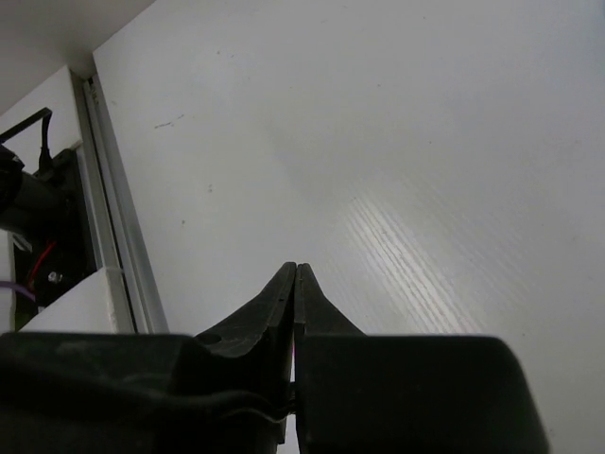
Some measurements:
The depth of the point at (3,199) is 34.6 centimetres.
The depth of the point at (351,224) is 27.8 centimetres.
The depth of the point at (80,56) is 55.9 centimetres.
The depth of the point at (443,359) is 3.2 centimetres.
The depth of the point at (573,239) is 21.9 centimetres.
